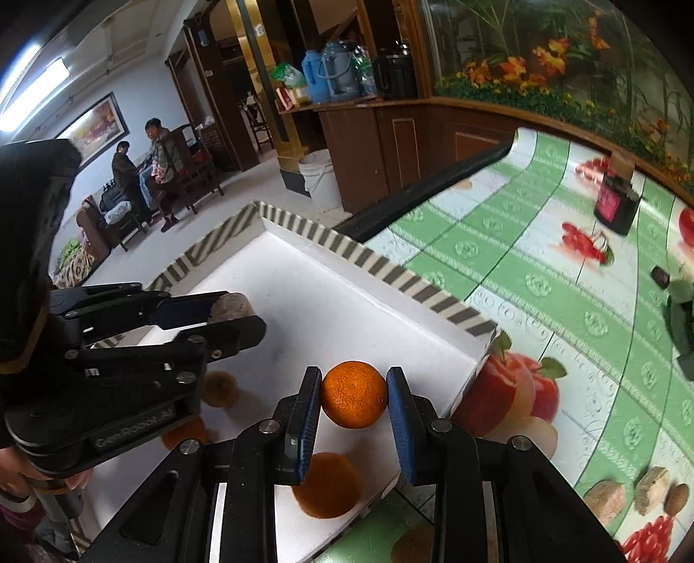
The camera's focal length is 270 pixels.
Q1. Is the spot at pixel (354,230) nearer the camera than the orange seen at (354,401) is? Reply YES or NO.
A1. NO

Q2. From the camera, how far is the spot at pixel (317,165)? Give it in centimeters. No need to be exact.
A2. Roughly 154 cm

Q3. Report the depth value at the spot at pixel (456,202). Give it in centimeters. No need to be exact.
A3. Roughly 26 cm

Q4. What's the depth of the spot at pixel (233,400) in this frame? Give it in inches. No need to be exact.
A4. Roughly 6 in

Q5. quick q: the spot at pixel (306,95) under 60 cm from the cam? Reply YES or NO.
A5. NO

